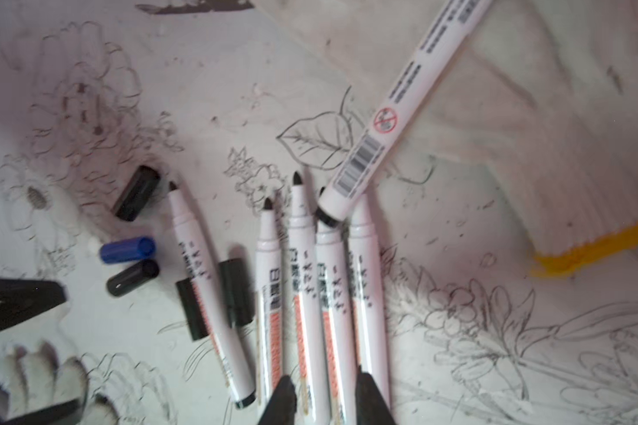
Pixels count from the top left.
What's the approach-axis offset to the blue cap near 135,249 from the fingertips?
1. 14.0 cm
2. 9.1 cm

2. 9.1 cm

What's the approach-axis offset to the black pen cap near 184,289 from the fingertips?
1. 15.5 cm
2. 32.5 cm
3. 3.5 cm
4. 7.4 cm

4. 7.4 cm

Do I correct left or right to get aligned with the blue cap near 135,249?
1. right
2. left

2. left

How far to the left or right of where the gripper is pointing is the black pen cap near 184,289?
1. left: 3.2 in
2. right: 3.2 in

1. left: 3.2 in

